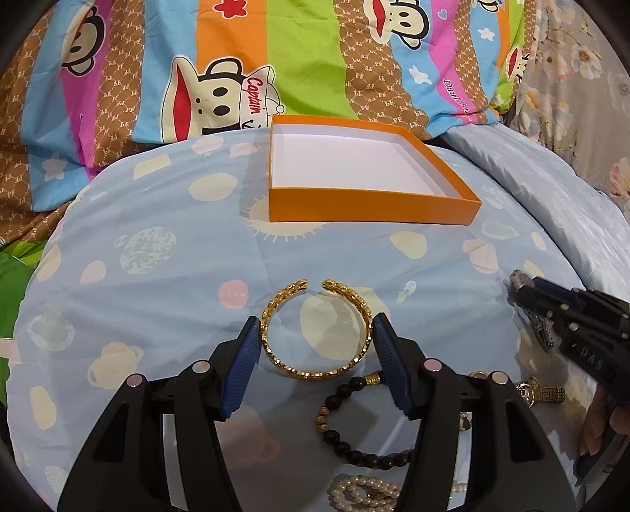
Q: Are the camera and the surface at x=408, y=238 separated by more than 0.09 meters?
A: yes
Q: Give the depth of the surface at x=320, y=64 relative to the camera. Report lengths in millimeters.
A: 342 millimeters
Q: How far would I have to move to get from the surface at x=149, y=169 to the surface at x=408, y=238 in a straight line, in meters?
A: 0.296 meters
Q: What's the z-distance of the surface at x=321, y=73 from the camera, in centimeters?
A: 35.2 centimeters
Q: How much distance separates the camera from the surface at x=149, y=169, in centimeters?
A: 23.0 centimeters
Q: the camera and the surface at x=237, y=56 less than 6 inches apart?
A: no
